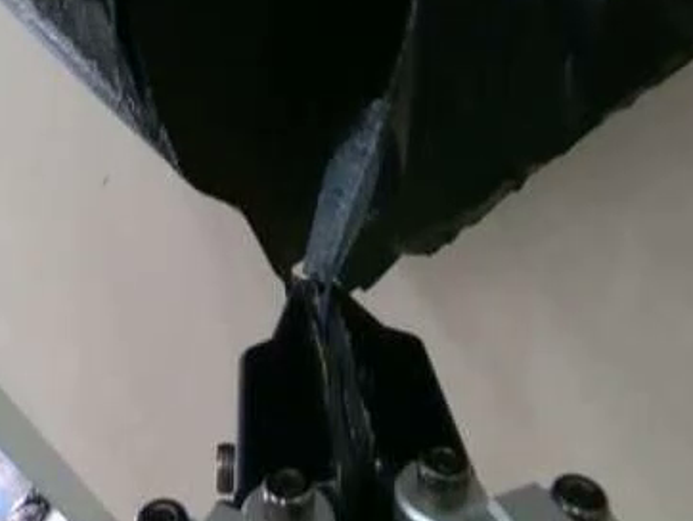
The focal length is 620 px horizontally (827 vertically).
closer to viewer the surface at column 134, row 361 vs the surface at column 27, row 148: The surface at column 27, row 148.
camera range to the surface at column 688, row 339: 39.2 centimeters.
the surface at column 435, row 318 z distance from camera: 43.1 centimeters.
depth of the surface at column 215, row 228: 44.2 centimeters.
